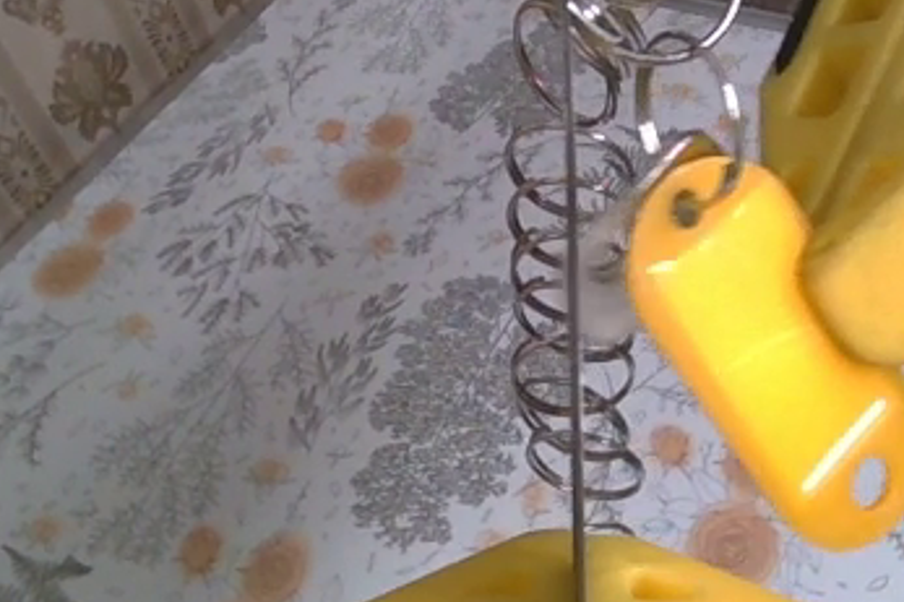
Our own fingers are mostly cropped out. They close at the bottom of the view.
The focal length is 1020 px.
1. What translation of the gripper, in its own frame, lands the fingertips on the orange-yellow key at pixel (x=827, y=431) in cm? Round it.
right 3, then up 0, then forward 2
